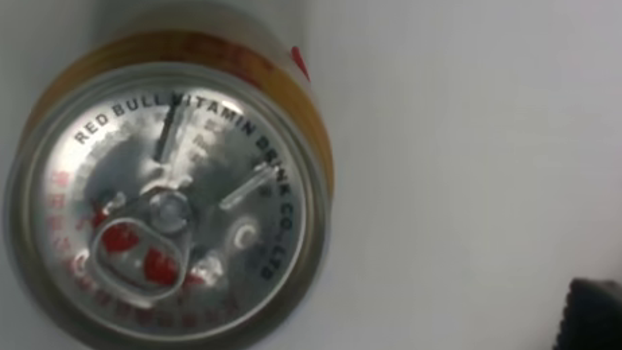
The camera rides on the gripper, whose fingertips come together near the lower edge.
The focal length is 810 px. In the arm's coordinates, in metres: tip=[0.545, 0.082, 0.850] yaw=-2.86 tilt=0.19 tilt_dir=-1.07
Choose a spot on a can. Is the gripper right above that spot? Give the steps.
Can: pixel (168, 199)
Going straight down, the gripper lands at: (232, 271)
Gap right in the image ~ -0.011 m
Gap up in the image ~ 0.015 m
Image right, in the arm's axes = (cos(yaw), sin(yaw)) = (cos(-2.86), sin(-2.86)) = (-0.961, -0.278)
Image up, in the arm's axes = (-sin(yaw), cos(yaw)) = (0.278, -0.961)
Move = gap right * image right + gap up * image up = -0.011 * (-0.961, -0.278) + 0.015 * (0.278, -0.961) = (0.015, -0.011) m
New position = tip + move = (0.545, 0.082) + (0.015, -0.011) = (0.560, 0.071) m
Length of the move = sqrt(0.015**2 + (-0.011)**2) = 0.019 m
Lined up (within 0.02 m)? 0.019 < 0.02, so yes
